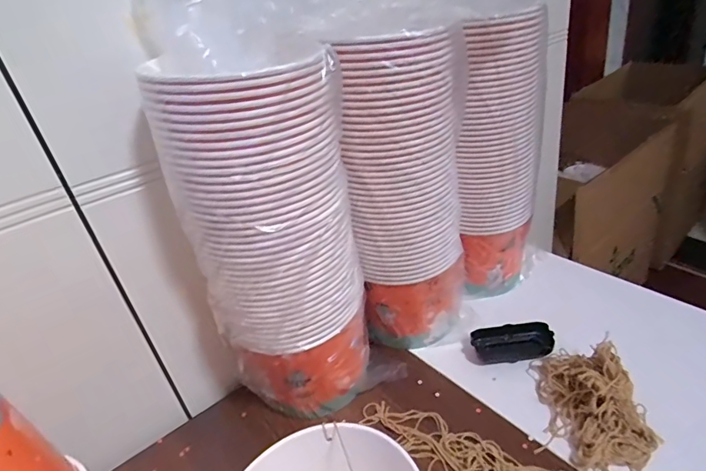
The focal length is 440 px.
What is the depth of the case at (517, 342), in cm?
62.2
